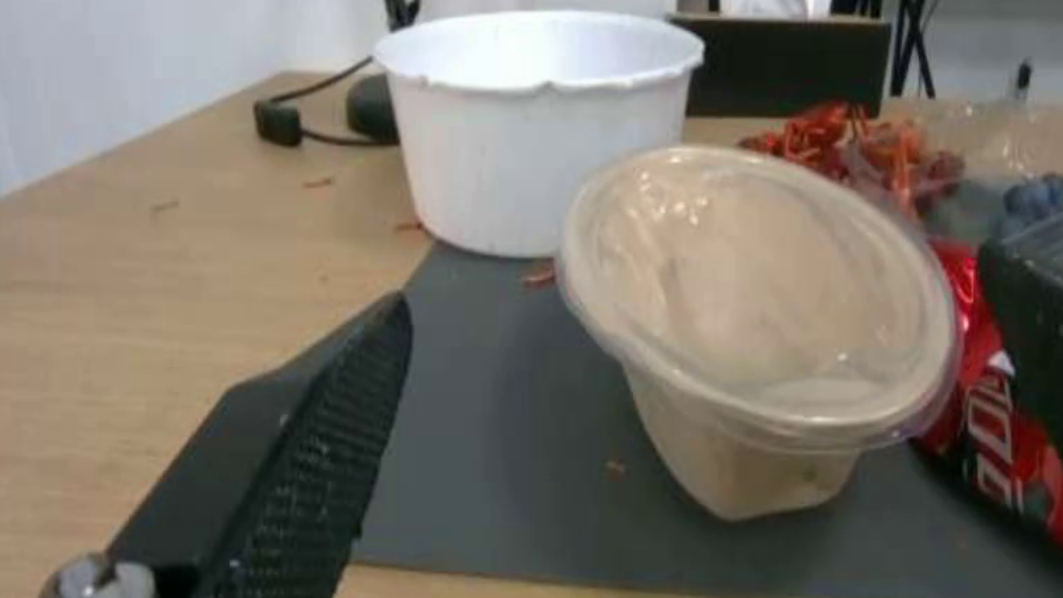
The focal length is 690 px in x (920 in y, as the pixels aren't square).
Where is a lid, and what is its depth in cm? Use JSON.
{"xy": [770, 291], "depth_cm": 29.5}
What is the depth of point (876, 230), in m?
0.294
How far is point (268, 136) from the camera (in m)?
0.622
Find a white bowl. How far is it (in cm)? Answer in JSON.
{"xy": [514, 102], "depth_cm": 38.2}
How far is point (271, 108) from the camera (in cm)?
61.8
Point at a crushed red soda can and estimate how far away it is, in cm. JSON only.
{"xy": [1004, 453], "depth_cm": 24.4}
